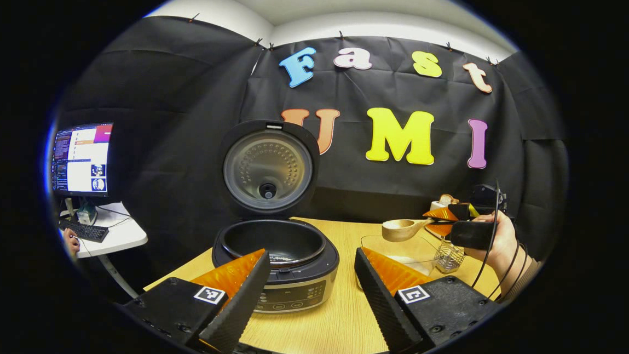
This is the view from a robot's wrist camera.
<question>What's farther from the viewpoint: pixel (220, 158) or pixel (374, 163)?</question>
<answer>pixel (374, 163)</answer>
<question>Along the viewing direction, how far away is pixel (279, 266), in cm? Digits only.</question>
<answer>19.6</answer>
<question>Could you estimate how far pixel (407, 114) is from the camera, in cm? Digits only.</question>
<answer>67.5</answer>
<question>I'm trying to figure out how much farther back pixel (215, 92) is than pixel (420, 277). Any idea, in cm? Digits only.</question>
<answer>68.1</answer>
